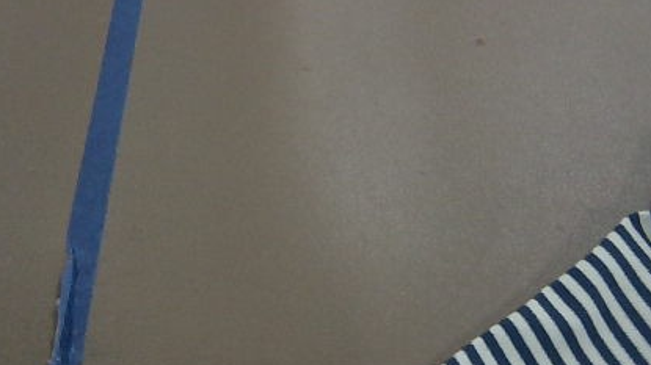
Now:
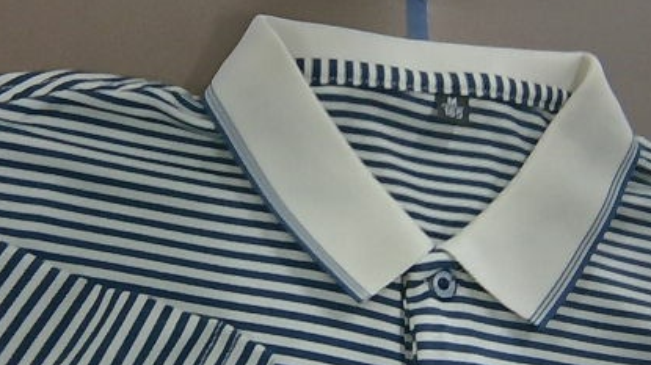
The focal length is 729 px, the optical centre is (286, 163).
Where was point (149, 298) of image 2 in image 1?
out of view
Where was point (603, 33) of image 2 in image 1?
out of view
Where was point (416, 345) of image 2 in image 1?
out of view
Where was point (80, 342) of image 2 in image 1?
out of view
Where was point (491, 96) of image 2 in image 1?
out of view
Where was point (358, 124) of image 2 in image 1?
out of view
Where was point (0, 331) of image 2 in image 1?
out of view
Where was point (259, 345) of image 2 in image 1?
out of view
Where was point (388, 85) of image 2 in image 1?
out of view
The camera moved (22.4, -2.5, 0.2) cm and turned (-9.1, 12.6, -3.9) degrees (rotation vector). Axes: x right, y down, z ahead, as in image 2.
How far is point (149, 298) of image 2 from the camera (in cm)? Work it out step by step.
Match in image 1: out of view, so can't triangulate
Depth ≈ 24.9 cm
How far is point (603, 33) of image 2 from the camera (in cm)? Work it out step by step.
Match in image 1: out of view, so can't triangulate
Depth ≈ 35.1 cm
